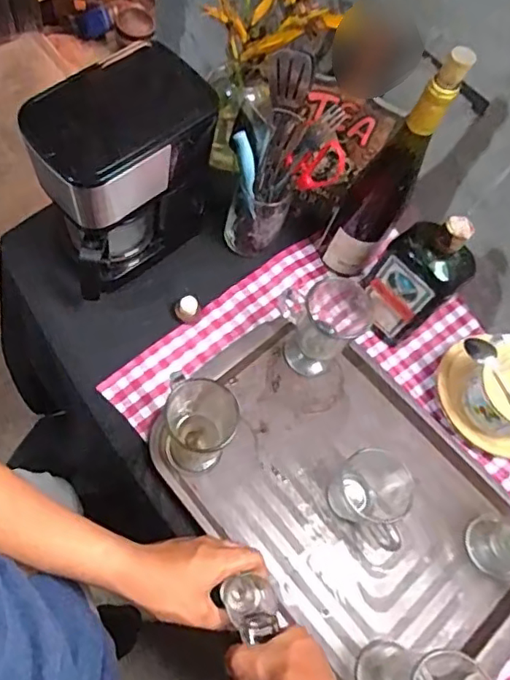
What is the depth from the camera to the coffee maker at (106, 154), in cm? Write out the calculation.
Edge pixels: (95, 63), (170, 253)
True size across the line of sight ≈ 25.7 cm
Apparent size = √((170 − 95)² + (253 − 63)²) = 204 px
Focal length ≈ 570 px
Depth = focal length × true size ÷ apparent size = 570 × 25.7 ÷ 204 = 71.8 cm
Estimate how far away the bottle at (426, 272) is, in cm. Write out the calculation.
Edge pixels: (372, 314), (471, 223)
True size across the line of sight ≈ 16.3 cm
Apparent size = √((471 − 372)² + (314 − 223)²) = 134 px
Depth = focal length × true size ÷ apparent size = 570 × 16.3 ÷ 134 = 69.3 cm
